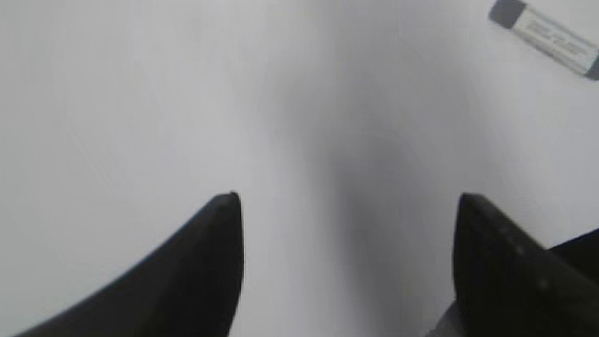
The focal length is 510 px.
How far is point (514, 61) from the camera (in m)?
0.278
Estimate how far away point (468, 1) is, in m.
0.273
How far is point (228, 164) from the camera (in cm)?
27.9
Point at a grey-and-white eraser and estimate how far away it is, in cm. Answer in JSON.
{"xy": [573, 51], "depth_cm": 26.8}
